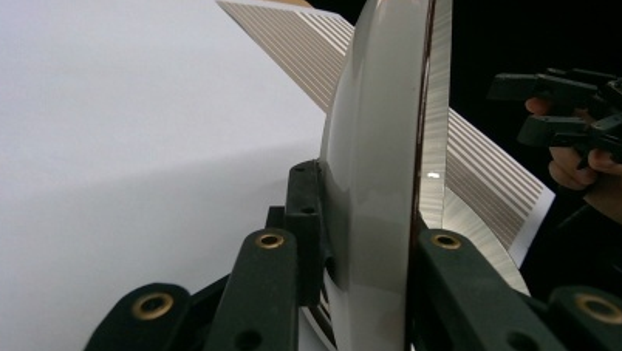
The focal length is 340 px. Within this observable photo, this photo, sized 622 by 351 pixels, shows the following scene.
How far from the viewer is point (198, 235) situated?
0.19 meters

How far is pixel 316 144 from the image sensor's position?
0.31 m

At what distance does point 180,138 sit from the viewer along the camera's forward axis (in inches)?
9.49

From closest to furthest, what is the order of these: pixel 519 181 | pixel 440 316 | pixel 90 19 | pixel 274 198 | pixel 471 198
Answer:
pixel 440 316 < pixel 274 198 < pixel 90 19 < pixel 471 198 < pixel 519 181

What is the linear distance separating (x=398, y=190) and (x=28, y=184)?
192 mm

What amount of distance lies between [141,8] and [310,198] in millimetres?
357

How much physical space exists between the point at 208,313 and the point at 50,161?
6.87 inches

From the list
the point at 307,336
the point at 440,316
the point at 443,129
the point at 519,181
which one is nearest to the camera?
the point at 440,316

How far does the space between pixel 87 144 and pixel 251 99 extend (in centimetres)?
15.1

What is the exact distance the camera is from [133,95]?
0.25 m

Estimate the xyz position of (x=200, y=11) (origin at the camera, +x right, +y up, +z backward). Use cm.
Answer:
(-13.3, 19.8, -39.7)

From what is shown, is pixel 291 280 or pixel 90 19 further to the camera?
pixel 90 19

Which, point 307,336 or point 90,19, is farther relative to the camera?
point 90,19

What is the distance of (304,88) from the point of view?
14.82 inches

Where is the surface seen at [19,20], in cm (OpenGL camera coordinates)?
(-22.3, 11.9, -24.9)

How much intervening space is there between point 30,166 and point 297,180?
0.537 feet

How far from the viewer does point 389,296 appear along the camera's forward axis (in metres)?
0.07

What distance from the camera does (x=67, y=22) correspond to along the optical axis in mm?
273

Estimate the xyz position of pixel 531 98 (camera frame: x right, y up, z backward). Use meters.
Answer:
(0.204, 0.072, -0.311)

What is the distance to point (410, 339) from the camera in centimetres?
7.4

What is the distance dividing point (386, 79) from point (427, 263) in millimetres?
39

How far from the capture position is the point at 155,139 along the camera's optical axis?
0.23m

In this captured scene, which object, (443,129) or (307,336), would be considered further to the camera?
(443,129)
